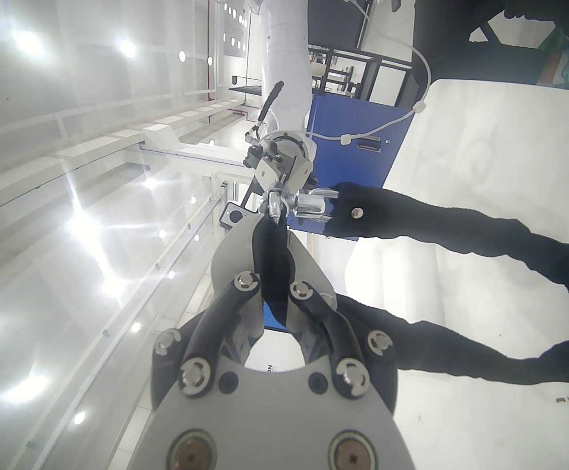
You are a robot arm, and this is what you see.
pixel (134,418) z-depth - 3.570 m
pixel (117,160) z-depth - 2.889 m
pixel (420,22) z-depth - 0.648 m
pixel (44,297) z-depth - 2.312 m
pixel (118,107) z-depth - 2.890 m
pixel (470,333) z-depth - 0.255 m
